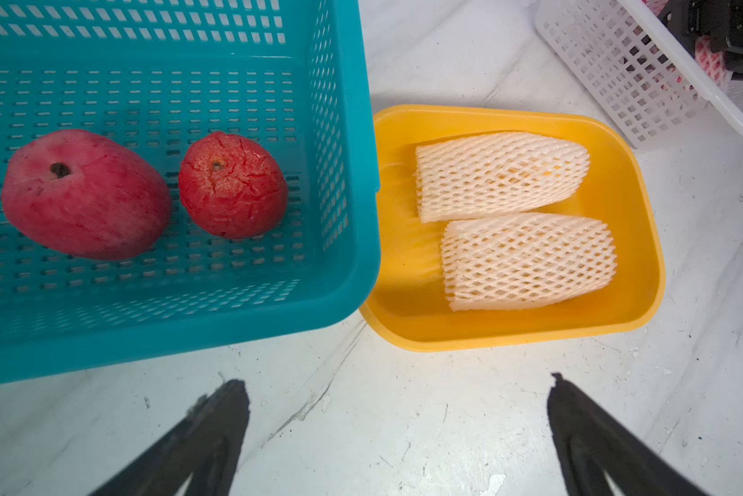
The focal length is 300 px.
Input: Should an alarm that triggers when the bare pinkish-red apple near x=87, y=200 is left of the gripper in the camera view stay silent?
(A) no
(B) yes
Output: (A) no
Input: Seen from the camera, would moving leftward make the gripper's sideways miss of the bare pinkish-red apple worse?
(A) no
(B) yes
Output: (A) no
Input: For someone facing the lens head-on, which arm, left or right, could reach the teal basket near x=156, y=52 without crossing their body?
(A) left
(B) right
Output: (B) right
